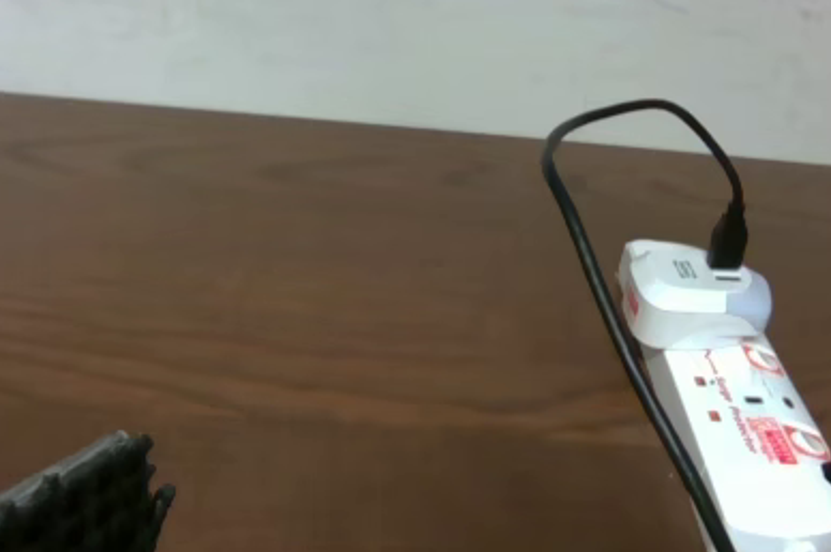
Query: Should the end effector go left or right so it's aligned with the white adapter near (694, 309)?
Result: right
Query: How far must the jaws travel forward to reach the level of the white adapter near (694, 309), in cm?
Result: 22.6 centimetres
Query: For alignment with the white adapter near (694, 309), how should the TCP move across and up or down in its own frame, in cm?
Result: 10.5 centimetres right and 10.2 centimetres down
